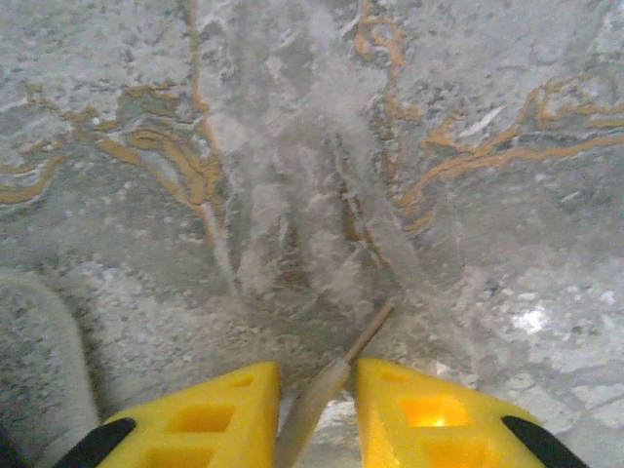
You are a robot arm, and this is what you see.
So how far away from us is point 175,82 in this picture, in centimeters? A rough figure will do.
8 centimeters.
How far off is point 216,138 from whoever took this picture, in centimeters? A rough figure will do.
8 centimeters.
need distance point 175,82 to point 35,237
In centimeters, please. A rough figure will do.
5 centimeters.
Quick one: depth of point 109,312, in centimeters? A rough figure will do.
9 centimeters.
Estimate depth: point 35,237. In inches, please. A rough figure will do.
4 inches.
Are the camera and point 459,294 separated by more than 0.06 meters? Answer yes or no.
Yes.
